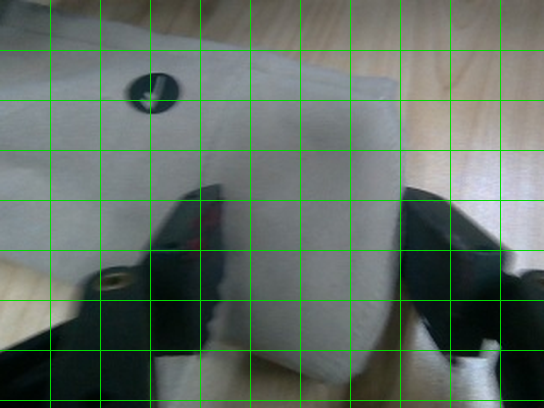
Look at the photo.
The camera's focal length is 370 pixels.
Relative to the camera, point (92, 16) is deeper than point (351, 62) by two centimetres.
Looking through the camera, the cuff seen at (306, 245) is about nine centimetres away.
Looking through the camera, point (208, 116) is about eleven centimetres away.
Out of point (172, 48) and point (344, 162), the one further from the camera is point (172, 48).
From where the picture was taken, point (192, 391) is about ten centimetres away.
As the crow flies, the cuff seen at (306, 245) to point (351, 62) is eight centimetres.
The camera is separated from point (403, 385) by ten centimetres.
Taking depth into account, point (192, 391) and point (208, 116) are eight centimetres apart.
